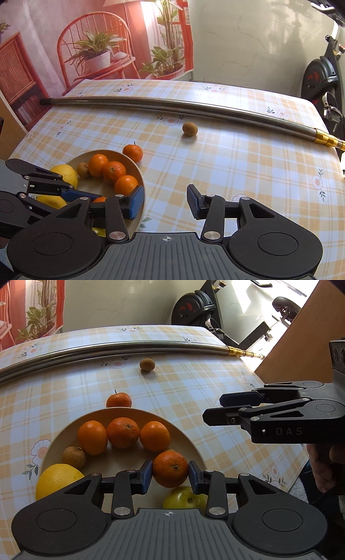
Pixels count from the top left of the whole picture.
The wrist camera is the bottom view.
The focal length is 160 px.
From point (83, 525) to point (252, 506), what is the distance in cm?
7.1

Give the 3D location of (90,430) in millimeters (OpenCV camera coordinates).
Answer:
(-88, 6, 164)

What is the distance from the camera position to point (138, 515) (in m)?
0.06

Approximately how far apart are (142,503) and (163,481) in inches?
2.29

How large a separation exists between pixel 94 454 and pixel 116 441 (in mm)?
29

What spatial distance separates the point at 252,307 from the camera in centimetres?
85.5

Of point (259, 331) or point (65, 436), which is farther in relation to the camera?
point (259, 331)

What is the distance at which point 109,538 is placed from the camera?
0.143 feet

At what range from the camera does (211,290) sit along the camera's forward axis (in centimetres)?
80.6

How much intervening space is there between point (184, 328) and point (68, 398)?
1.503 feet

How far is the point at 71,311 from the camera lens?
33.05 inches

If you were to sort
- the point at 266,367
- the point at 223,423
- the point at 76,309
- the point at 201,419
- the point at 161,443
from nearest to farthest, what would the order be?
the point at 223,423, the point at 161,443, the point at 201,419, the point at 266,367, the point at 76,309

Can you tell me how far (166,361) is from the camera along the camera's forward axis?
33.3 centimetres

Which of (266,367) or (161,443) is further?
(266,367)

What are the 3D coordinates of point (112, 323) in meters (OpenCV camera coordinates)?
(-0.505, -0.903, 1.154)

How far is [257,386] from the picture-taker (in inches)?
15.92

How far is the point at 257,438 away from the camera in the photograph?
10.6 cm
